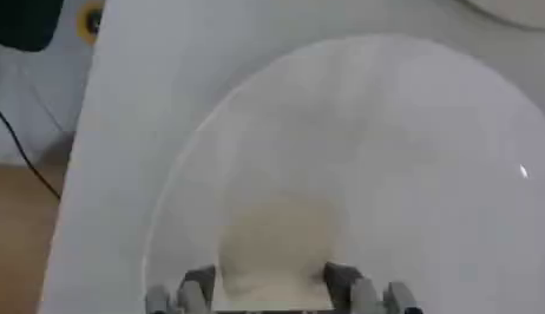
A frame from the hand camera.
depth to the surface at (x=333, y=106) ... 25 centimeters
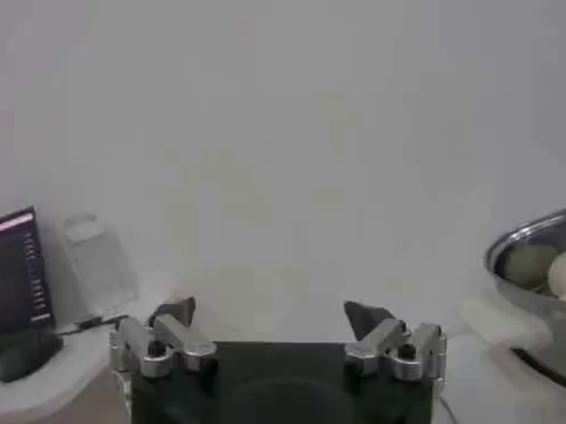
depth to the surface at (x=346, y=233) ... 69 centimeters
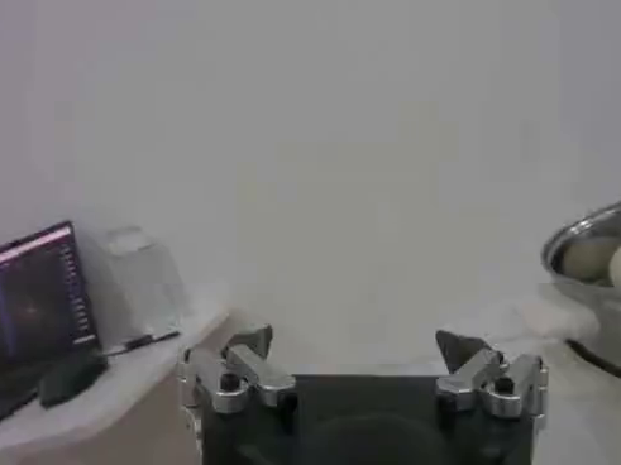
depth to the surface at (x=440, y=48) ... 62 centimeters
